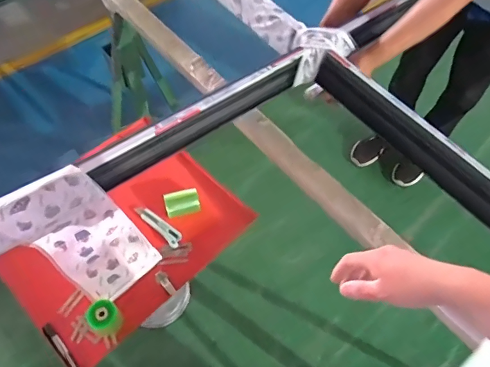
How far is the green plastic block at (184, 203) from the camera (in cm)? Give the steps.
Edges: (164, 207), (199, 199)
True size across the view ≈ 8.9 cm
Size in pixels = sqrt((199 - 164)^2 + (207 - 199)^2) = 36 px
Focal length ≈ 400 px
Distance = focal length * true size / size in pixels = 400 * 8.9 / 36 = 98.9 cm
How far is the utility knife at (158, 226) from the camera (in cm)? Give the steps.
Edges: (137, 207), (178, 247)
True size across the view ≈ 14.1 cm
Size in pixels = sqrt((178 - 137)^2 + (247 - 207)^2) = 57 px
Distance = focal length * true size / size in pixels = 400 * 14.1 / 57 = 98.9 cm
